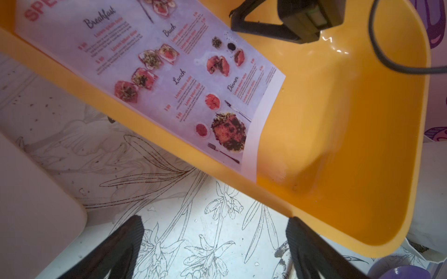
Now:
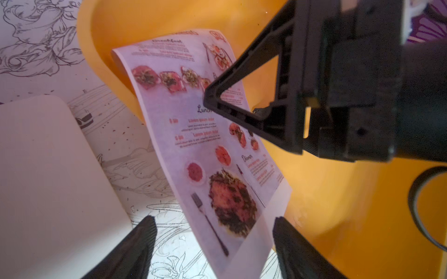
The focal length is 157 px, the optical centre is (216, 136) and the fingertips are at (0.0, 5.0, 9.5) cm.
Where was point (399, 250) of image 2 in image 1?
[375, 165]
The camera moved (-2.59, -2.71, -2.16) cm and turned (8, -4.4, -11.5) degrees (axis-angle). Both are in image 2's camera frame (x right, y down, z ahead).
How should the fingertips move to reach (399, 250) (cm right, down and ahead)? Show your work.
Match in image 1: (375, 165)
Lens distortion: small, but non-square pixels can throw off triangulation
Estimated depth ≈ 15.8 cm
Right of the camera ≈ 18.5 cm
Down from the camera ≈ 10.7 cm
Offset = (right, down, depth) - fingertips = (18.5, 10.7, 15.8) - (0.0, 5.0, 9.5) = (18.5, 5.7, 6.3) cm
Would the fingertips close on that exact spot? no
